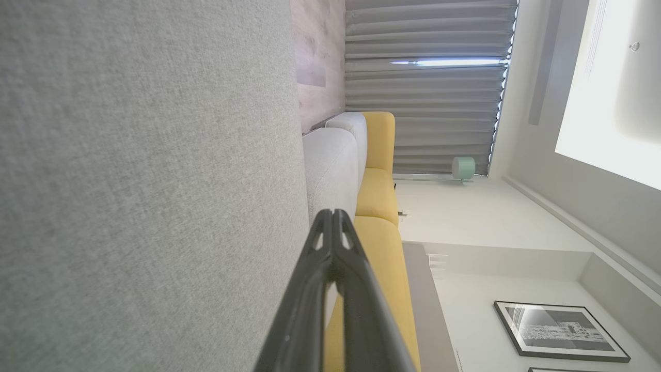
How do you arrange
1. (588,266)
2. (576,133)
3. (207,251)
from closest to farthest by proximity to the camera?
(207,251), (588,266), (576,133)

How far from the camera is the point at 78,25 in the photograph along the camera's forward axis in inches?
3.40

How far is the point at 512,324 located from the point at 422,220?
1039mm

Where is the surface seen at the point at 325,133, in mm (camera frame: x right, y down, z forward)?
(-26, -324, 1293)

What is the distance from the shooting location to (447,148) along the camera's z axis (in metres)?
3.46

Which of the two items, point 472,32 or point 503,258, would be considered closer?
point 503,258

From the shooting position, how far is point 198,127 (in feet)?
0.49

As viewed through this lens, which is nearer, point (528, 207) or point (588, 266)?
point (588, 266)

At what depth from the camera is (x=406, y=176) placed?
3536 millimetres

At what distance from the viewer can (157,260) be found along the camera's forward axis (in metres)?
0.12

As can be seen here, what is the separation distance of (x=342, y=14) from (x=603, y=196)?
3088 millimetres

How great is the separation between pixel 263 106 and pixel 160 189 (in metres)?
0.13

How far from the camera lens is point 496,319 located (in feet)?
5.29

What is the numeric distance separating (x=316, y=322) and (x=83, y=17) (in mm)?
136

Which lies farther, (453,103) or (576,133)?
(453,103)

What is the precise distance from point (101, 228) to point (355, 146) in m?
1.43

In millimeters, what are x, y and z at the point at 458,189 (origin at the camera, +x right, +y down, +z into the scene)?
(1548, -84, 3055)

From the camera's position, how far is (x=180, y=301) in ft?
0.46

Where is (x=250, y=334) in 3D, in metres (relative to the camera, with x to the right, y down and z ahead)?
(-0.069, 0.119, 0.216)

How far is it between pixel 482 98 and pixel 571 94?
0.99 meters

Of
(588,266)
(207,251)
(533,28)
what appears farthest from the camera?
(533,28)

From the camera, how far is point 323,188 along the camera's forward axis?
702mm

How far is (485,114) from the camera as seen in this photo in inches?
127.29
